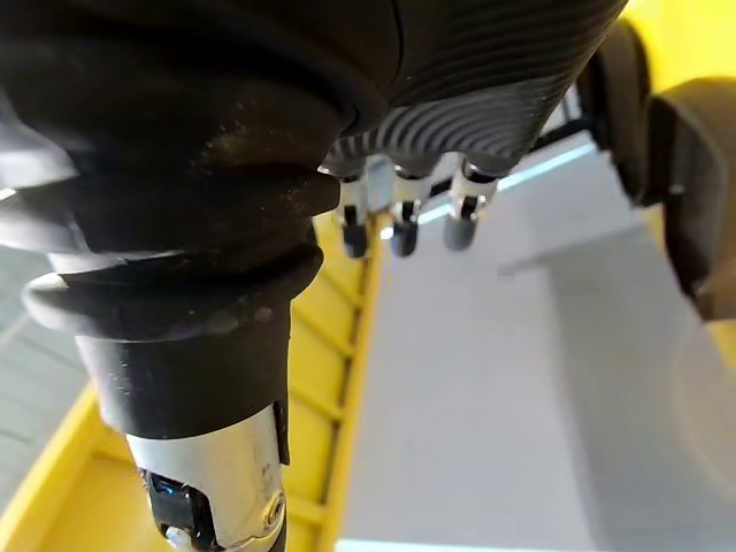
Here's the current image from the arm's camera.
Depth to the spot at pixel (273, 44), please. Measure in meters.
0.044 m.
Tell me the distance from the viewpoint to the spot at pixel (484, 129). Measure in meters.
0.088 m.
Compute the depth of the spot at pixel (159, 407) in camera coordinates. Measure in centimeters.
6.6 cm.
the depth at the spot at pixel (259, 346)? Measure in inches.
2.6 in.
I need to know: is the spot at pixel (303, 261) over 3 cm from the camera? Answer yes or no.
Yes.
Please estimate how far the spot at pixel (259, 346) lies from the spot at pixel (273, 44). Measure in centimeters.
4.9 cm.
